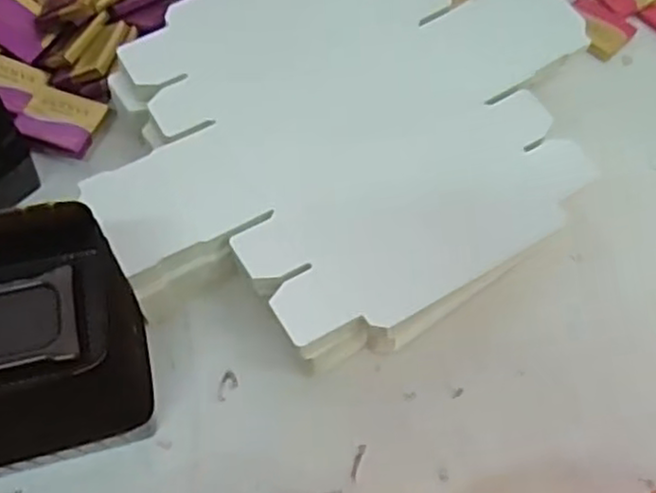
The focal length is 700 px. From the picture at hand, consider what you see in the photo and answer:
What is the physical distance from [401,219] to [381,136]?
4.4 cm

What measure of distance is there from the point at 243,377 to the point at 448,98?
6.21 inches

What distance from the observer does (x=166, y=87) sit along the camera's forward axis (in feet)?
1.049

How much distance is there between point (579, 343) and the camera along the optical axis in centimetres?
30.5

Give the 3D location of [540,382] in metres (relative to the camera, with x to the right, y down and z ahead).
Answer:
(0.090, 0.057, 0.295)

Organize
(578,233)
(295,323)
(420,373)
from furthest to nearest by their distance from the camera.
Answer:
(578,233) → (420,373) → (295,323)

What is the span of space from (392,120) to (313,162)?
43 millimetres

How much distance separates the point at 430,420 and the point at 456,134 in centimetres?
12.7

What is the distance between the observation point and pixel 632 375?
0.298 metres

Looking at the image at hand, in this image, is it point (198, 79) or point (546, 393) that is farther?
point (198, 79)

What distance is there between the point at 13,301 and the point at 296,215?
0.117 metres

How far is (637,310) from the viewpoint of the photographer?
12.35 inches

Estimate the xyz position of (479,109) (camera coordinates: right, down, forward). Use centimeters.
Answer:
(7.1, -6.4, 32.1)

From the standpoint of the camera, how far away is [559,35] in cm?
33.1

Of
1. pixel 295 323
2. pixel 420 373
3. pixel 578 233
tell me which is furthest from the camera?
pixel 578 233

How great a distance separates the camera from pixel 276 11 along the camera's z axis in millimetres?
337

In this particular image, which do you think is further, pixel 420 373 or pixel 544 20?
pixel 544 20

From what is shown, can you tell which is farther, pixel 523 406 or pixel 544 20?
pixel 544 20

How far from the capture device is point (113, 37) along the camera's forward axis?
360mm

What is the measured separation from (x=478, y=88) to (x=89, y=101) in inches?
7.63

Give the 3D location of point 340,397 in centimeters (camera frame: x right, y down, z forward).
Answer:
(0.5, 6.2, 29.1)

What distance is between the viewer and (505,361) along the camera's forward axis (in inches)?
11.83

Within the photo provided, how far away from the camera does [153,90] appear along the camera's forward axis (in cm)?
32.1
